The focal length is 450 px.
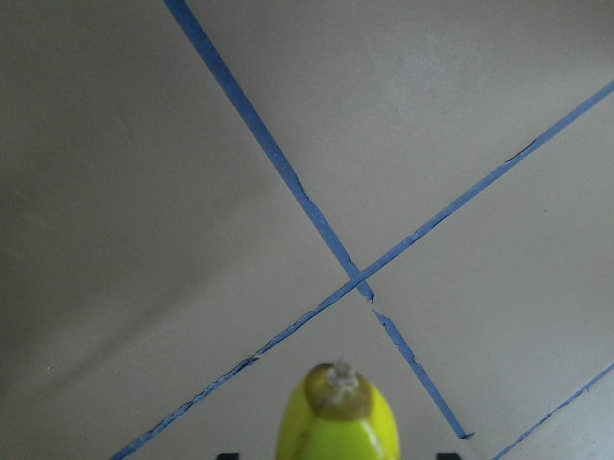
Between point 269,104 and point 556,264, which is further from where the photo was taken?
point 556,264

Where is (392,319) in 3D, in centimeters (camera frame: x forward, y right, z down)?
(41.3, 7.9, 8.1)

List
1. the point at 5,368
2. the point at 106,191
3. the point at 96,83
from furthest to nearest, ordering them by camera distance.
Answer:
1. the point at 5,368
2. the point at 106,191
3. the point at 96,83

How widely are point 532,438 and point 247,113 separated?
589 mm

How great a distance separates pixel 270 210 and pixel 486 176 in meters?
0.192

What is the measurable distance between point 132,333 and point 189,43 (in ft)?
0.670

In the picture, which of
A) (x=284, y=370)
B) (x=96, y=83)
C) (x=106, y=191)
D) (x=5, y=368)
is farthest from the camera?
(x=284, y=370)

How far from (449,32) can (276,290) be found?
0.750 ft

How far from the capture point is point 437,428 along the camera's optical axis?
513mm

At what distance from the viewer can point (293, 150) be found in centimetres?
30.9

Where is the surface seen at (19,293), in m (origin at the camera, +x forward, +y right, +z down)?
(0.284, -0.184, 0.039)

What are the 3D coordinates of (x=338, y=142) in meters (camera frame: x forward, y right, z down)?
(0.319, 0.022, -0.065)

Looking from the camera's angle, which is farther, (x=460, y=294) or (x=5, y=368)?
(x=460, y=294)

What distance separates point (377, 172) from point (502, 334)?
263 millimetres

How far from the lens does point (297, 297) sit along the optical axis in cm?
36.4

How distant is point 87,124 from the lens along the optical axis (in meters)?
0.258

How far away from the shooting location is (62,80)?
245mm

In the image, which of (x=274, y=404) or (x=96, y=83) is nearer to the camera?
(x=96, y=83)

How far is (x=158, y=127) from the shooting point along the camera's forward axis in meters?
0.272

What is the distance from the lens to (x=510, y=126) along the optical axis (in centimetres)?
36.7

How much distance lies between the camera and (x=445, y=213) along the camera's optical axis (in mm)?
382

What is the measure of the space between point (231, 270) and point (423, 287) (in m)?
0.182

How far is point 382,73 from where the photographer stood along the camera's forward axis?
0.309 meters
